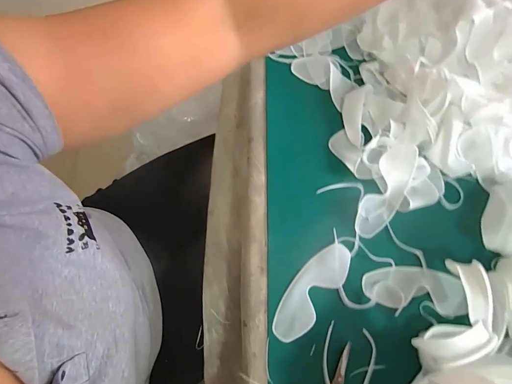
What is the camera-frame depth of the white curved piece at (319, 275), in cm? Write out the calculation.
Opposite edges: (344, 246), (278, 339)
Actual size parallel to the image plane ≈ 13.0 cm
Size in the image = sqrt((344 - 278)^2 + (339 - 246)^2) = 114 px
Focal length ≈ 310 px
Distance = focal length * actual size / size in the image = 310 * 13.0 / 114 = 35.4 cm
